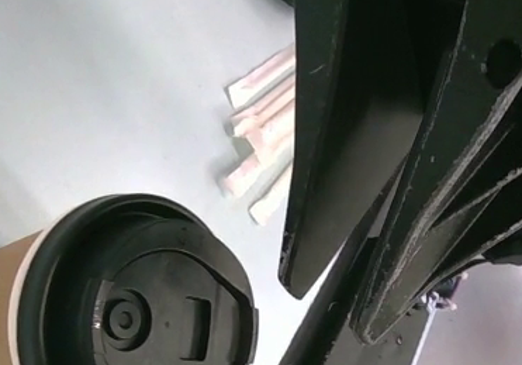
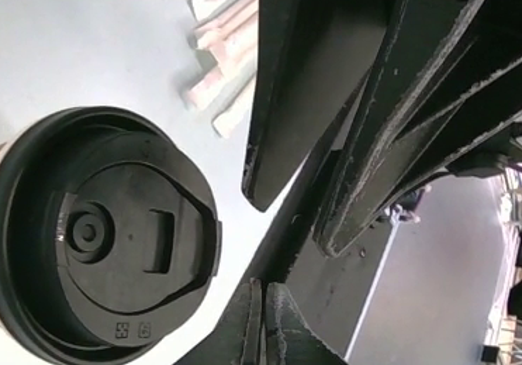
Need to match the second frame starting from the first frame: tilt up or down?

down

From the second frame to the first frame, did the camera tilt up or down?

up

